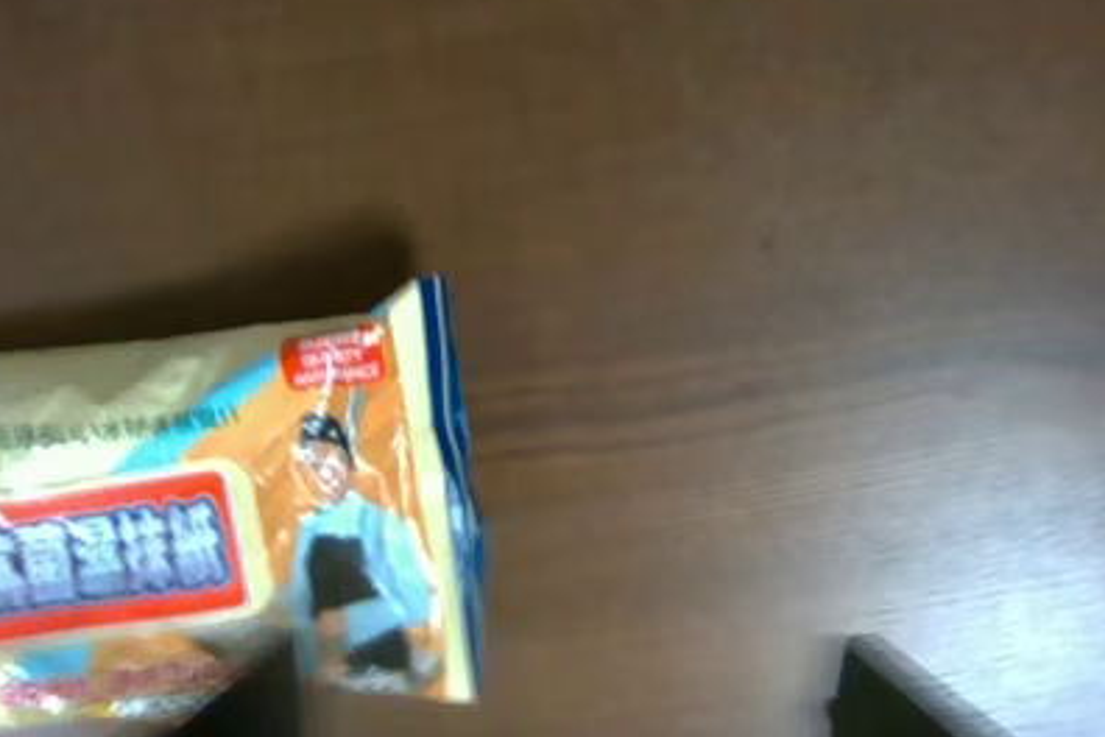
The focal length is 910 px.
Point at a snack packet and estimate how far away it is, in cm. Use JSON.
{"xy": [54, 520], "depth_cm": 26.3}
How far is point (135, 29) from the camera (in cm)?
26.6
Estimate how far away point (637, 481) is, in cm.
29.6
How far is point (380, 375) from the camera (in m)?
0.253
